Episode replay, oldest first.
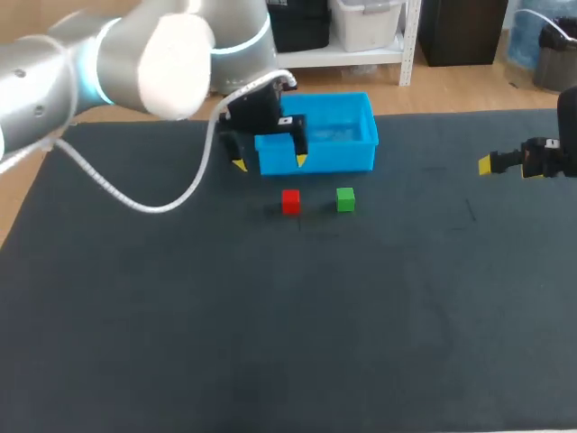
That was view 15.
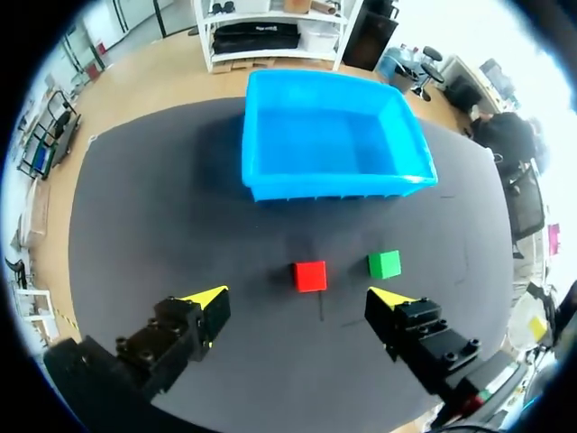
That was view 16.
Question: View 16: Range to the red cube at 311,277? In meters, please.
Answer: ~0.186 m

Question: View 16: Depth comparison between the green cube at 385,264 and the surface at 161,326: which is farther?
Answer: The green cube at 385,264

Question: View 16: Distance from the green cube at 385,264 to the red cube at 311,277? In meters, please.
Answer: ~0.088 m

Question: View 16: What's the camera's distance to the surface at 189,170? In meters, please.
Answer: ~0.223 m

